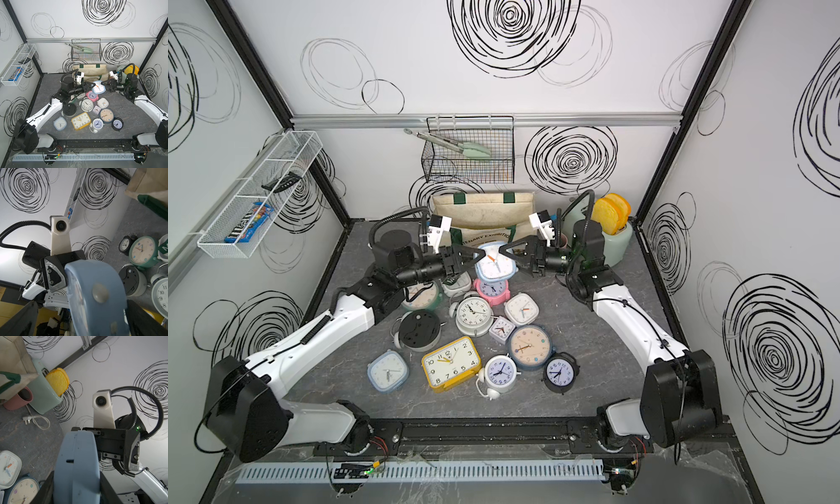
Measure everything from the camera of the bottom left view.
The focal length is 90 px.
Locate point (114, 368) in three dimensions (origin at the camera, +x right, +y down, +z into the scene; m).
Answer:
(0.197, -0.321, 0.645)

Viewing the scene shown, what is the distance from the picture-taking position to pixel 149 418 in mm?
622

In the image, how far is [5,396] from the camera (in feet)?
0.891

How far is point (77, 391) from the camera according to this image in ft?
2.333

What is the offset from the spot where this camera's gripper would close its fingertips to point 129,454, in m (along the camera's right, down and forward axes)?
(0.068, -0.007, 0.037)

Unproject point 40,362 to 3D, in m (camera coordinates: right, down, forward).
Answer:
(-0.212, -0.258, 0.436)

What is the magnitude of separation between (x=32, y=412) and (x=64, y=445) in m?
0.481

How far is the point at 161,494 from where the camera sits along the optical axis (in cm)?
32.2

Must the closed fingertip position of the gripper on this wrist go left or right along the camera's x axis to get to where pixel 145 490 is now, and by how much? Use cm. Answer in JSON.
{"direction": "right", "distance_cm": 20.8}

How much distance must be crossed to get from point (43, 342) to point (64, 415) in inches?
17.44

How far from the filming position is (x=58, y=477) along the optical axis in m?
0.076

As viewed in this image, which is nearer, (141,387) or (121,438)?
(121,438)

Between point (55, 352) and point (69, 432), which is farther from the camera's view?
point (55, 352)

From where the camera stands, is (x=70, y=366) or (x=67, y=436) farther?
(x=70, y=366)

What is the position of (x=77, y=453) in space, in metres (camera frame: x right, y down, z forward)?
(-0.007, 0.031, 0.092)

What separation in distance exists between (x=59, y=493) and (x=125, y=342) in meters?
0.798

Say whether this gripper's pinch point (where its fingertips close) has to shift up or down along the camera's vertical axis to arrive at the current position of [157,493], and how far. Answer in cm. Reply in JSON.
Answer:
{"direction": "down", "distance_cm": 17.3}

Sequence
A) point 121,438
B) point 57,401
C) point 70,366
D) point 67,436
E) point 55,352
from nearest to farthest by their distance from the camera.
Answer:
point 67,436 < point 121,438 < point 57,401 < point 55,352 < point 70,366

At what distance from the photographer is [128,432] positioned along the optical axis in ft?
0.587

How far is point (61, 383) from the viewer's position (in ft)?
1.561

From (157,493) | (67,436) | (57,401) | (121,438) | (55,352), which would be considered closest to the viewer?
(67,436)

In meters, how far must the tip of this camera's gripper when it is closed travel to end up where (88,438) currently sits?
0.036

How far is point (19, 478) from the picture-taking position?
1.062 ft

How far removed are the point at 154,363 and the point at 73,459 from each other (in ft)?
2.485

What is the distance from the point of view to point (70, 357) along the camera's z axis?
66.9 cm

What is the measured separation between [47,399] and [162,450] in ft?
2.483

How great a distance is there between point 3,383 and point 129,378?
666 millimetres
